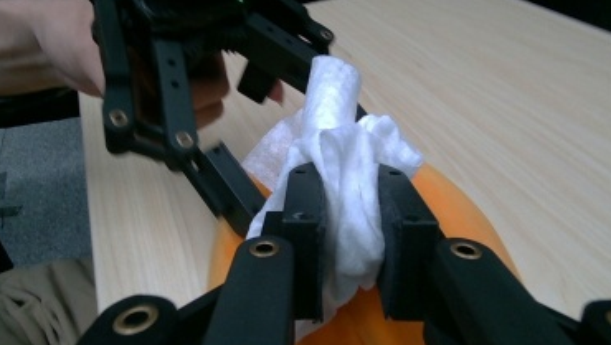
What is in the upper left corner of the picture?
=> It is part of a person's hand and arm.
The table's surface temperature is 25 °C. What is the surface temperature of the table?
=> 25 °C
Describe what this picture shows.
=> Black gripper jaws hold a crumpled white tissue or cloth over a smooth orange object on a light wood table, with another black jointed device and a person's hand nearby.
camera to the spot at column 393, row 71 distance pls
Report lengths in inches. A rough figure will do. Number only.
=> 15
